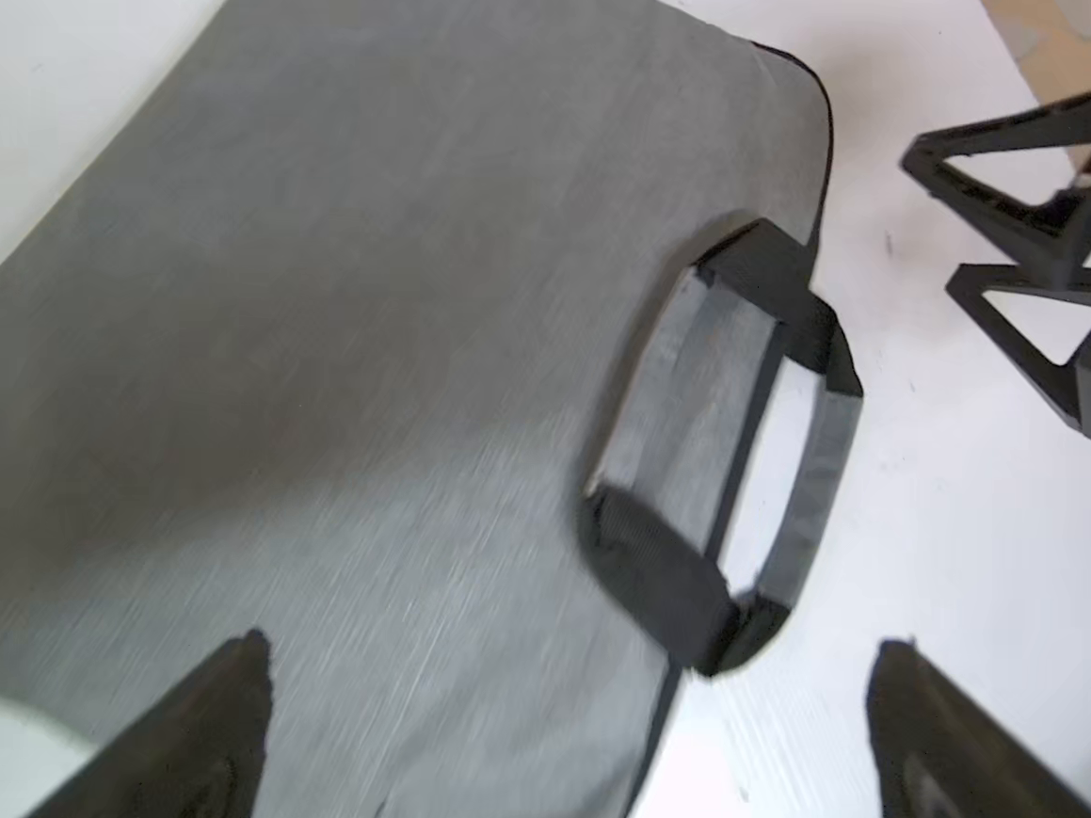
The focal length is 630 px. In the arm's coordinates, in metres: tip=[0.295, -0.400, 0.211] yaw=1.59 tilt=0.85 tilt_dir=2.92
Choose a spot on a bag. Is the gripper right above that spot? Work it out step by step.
Bag: at (416, 275)
Where the gripper would land: (458, 608)
Gap right in the image ≈ -0.026 m
Gap up in the image ≈ 0.124 m
Image right, in the arm's axes = (cos(yaw), sin(yaw)) = (cos(1.59), sin(1.59)) = (-0.019, 1.000)
Image up, in the arm's axes = (-sin(yaw), cos(yaw)) = (-1.000, -0.019)
Move = gap right × image right + gap up × image up = -0.026 × (-0.019, 1.000) + 0.124 × (-1.000, -0.019) = (-0.124, -0.028) m
Target = tip + move = (0.295, -0.400) + (-0.124, -0.028) = (0.171, -0.428) m
Distance to move = √((-0.124)² + (-0.028)²) = 0.127 m
Lined up (within 0.02 m)? 0.127 ≥ 0.02, so no
